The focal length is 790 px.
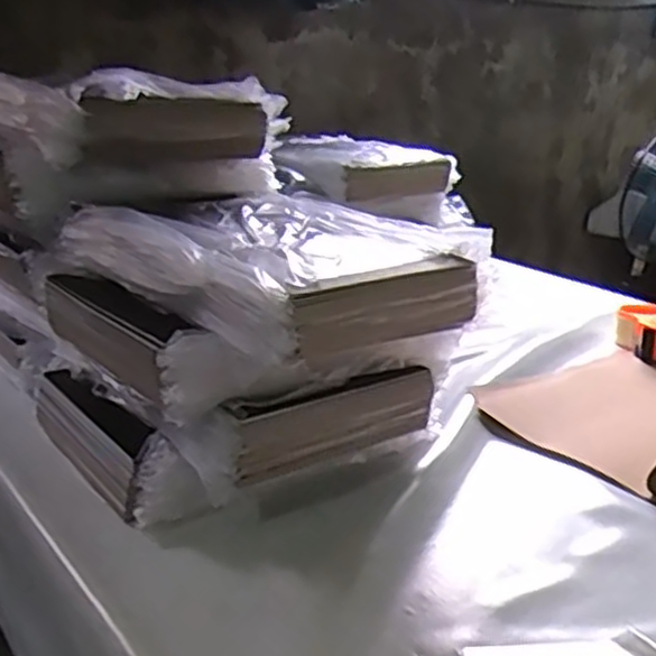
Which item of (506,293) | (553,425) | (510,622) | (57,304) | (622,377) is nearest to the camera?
(510,622)

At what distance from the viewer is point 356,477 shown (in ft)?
2.771

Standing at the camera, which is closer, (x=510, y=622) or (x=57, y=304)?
(x=510, y=622)

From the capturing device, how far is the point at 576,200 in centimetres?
270.3

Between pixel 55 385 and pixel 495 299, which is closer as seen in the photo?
pixel 55 385

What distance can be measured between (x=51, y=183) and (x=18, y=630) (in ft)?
1.595

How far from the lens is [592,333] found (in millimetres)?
1336

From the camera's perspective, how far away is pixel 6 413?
0.985 metres

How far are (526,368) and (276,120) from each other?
20.36 inches

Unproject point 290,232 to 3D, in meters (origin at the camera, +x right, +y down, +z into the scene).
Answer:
(-0.040, -0.102, 0.841)

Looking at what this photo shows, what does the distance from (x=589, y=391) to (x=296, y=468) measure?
53.6 cm

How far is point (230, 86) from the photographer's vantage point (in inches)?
39.95

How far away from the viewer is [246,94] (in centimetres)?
100.9

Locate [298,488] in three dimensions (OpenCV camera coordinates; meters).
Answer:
(-0.029, 0.161, 0.793)

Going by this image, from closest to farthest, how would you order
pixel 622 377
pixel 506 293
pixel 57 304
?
pixel 57 304
pixel 622 377
pixel 506 293

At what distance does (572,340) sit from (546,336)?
0.136 feet

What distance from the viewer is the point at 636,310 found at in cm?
129.0

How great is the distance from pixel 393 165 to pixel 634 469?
0.696 metres

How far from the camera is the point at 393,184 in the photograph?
4.695 feet

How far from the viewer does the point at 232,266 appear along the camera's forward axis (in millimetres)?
696

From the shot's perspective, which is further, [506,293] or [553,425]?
[506,293]

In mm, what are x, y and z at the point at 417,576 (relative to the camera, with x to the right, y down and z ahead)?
(78, 216, 685)

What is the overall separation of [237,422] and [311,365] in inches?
3.34
